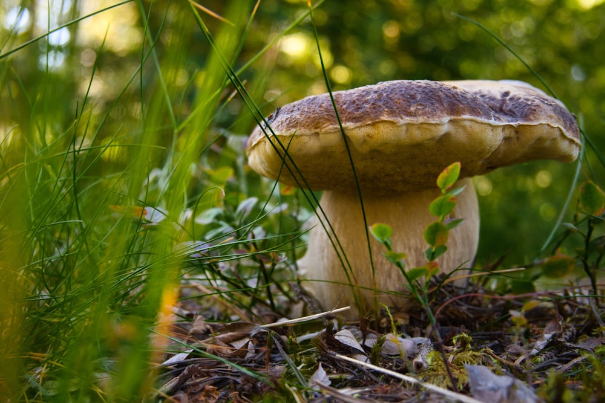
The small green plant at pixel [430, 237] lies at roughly 7.9 in from the camera.
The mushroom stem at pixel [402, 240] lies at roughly 10.7 in from the camera.
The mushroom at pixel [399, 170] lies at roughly 9.5 in from the camera.
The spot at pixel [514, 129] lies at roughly 9.1 in from the camera.
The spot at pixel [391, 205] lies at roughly 10.8 in from the camera.
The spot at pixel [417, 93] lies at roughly 8.6 in from the camera.
